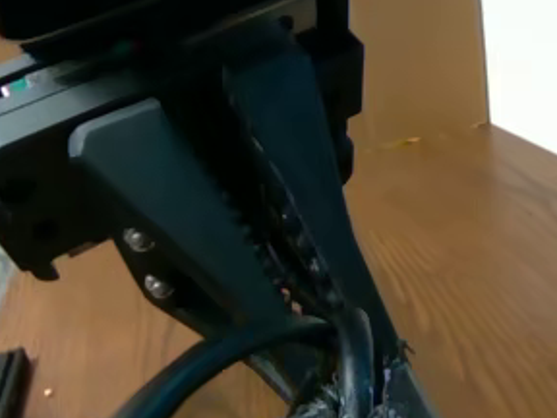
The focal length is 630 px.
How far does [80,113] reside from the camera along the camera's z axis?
0.133 meters

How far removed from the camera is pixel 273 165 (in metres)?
0.130

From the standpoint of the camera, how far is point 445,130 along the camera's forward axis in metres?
1.082

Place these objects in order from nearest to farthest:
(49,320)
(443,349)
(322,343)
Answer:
1. (322,343)
2. (443,349)
3. (49,320)

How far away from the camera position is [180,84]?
137 millimetres

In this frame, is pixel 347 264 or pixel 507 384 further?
pixel 507 384

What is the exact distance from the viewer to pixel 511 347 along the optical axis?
543mm

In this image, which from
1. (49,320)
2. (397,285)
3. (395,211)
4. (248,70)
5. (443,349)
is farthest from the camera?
(395,211)

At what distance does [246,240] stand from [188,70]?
0.041 meters

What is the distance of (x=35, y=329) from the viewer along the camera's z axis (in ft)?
2.484

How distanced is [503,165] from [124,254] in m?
0.844

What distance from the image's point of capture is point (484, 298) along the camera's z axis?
616mm

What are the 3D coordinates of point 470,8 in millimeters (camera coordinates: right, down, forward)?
(322, -334, 1009)

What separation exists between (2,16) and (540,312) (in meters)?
0.562

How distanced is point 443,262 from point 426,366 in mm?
182

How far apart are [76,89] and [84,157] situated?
0.019 meters

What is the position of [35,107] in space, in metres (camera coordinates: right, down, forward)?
(-0.050, -0.021, 0.136)

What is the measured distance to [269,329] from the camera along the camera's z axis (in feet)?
0.374

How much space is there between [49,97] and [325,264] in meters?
0.069

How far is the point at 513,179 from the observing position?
0.860 metres

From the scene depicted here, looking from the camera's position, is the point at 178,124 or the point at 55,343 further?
the point at 55,343

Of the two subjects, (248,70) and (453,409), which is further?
(453,409)

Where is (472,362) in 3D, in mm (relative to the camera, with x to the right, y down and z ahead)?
(170, 134, 537)
